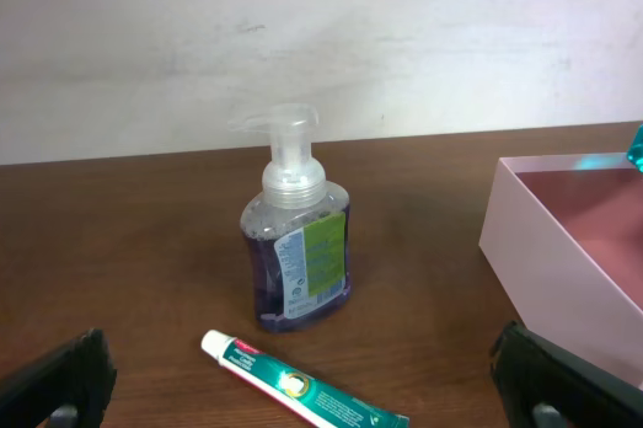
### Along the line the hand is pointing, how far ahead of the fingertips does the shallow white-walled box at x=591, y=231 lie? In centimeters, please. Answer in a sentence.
Ignoring sideways offset, the shallow white-walled box is ahead of the fingertips along the approach axis by 25.3 cm.

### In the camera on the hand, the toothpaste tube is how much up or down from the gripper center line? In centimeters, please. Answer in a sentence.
From the hand camera's perspective, the toothpaste tube is offset from the gripper centerline by 14.0 cm down.

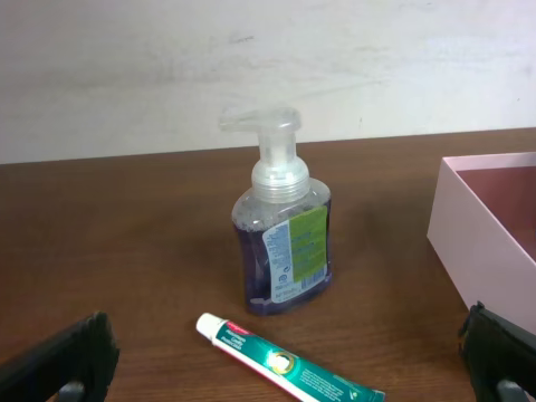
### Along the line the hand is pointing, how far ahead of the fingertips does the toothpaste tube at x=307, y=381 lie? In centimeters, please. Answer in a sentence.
Ignoring sideways offset, the toothpaste tube at x=307, y=381 is ahead of the fingertips along the approach axis by 9.2 cm.

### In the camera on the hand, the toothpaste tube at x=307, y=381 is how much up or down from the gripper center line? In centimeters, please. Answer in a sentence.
From the hand camera's perspective, the toothpaste tube at x=307, y=381 is offset from the gripper centerline by 14.0 cm down.

